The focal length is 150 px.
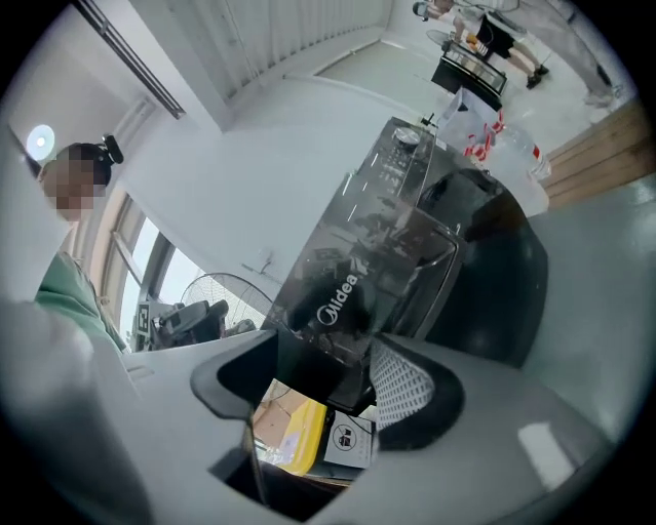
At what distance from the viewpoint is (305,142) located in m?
1.040

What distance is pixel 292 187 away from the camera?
1018 millimetres

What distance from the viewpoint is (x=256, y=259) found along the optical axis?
3.243 feet

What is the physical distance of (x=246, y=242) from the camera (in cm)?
99.5

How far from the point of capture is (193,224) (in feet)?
3.274

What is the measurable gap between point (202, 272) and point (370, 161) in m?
1.636

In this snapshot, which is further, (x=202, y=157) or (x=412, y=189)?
(x=202, y=157)

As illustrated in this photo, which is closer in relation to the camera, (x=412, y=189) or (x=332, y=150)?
(x=412, y=189)

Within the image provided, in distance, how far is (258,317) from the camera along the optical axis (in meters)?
0.956

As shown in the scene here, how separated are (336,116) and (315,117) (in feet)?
0.602

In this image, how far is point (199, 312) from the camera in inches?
7.37

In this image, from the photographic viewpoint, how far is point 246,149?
1034 mm

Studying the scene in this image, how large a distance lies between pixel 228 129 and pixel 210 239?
3.652 feet

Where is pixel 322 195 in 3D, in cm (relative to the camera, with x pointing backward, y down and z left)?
(-101.7, -46.5, 3.5)

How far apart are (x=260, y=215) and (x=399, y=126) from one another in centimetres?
97.0

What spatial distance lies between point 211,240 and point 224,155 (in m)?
0.774

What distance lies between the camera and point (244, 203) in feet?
3.312

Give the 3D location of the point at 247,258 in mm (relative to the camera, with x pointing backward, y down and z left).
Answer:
(-988, -22, 546)

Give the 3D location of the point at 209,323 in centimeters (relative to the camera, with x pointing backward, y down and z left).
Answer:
(-21.7, 10.5, 20.0)

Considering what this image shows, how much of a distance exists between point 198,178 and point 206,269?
820 mm
